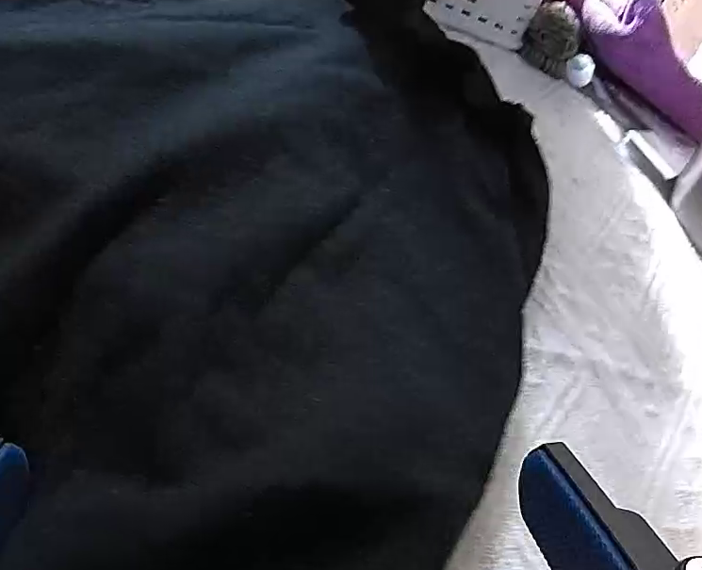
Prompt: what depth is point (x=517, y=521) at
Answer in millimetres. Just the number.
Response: 143

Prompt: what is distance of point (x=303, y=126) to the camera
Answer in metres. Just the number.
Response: 0.184

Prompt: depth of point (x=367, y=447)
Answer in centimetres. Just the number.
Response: 11.8

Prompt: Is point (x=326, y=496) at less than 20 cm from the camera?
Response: Yes

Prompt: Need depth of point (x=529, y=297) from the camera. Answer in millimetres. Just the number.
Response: 196

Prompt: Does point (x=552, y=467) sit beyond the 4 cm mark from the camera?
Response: Yes

